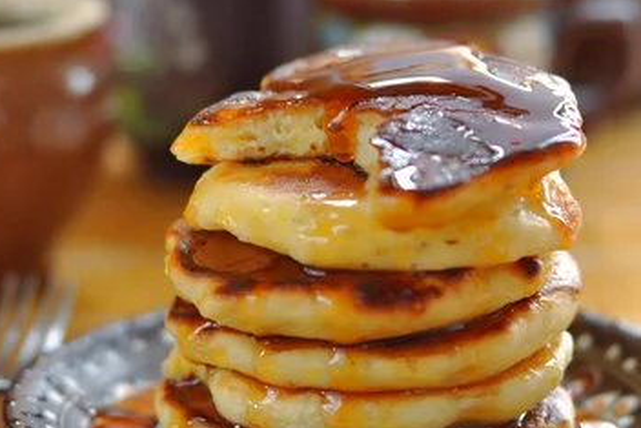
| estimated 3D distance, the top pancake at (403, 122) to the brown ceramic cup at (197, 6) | 339 mm |
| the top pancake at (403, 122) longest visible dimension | 87 mm |
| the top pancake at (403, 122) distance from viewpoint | 579 mm |
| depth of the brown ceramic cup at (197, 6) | 911 mm |
